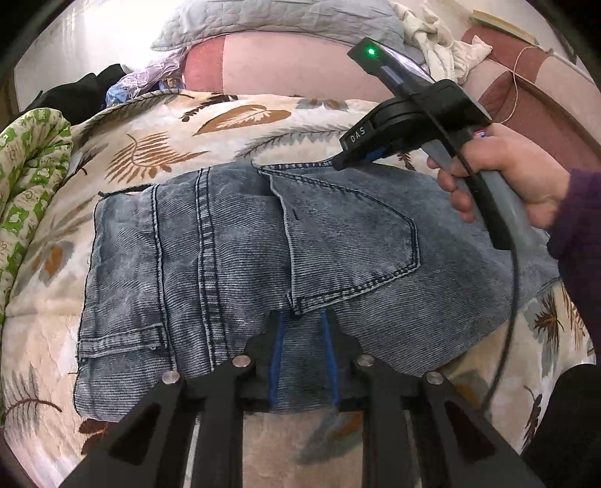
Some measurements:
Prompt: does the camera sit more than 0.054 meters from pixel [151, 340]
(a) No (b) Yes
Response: (b) Yes

